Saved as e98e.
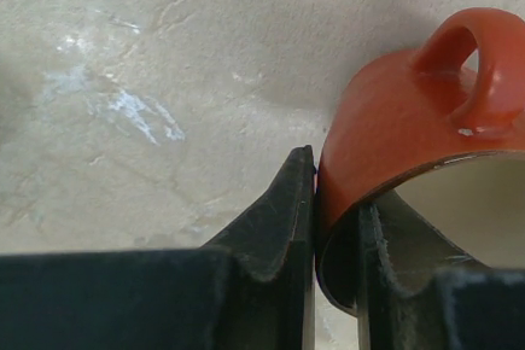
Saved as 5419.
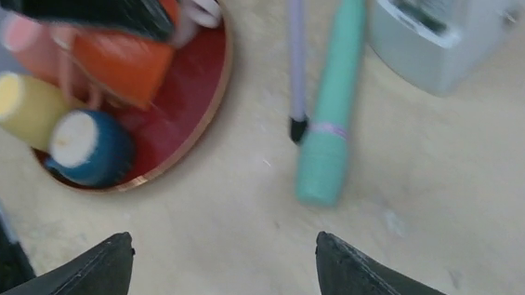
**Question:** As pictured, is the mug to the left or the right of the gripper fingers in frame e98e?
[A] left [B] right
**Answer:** [B]

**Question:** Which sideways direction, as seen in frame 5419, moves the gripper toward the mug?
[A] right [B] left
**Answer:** [B]

